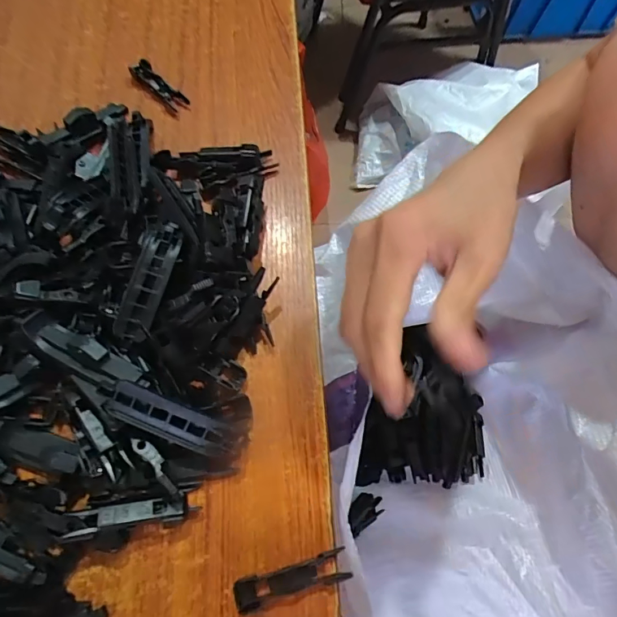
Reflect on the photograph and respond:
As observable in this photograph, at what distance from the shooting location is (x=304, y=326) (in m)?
0.26

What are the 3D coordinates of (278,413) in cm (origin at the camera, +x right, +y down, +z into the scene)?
(-1.7, 5.9, 24.3)

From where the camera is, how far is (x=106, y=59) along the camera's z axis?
1.118 ft

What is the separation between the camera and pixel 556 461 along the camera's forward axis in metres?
0.31

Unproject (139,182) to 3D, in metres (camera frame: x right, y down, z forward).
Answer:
(-0.108, -0.080, 0.276)

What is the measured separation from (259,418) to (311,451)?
0.03 m

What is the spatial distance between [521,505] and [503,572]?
0.166ft

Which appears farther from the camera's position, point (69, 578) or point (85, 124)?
point (85, 124)

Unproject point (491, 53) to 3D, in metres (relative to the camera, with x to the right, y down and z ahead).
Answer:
(0.410, -0.570, 0.967)

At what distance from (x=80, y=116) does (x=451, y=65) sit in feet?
3.28

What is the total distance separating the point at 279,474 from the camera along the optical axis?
231mm

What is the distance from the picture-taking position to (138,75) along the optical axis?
32.9 cm

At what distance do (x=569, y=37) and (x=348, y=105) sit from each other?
77.9 cm

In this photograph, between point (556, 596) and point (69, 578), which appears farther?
point (556, 596)

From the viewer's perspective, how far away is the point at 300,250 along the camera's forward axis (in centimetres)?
28.3

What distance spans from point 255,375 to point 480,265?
136 millimetres

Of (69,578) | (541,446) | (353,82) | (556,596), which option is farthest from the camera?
(353,82)

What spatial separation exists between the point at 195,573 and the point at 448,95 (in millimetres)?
981

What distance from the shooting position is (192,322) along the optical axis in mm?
235

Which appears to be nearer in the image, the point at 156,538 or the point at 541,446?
the point at 156,538

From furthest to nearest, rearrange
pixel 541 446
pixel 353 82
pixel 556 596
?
pixel 353 82 → pixel 541 446 → pixel 556 596

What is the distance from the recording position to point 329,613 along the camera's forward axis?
207mm

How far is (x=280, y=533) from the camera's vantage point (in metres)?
0.22
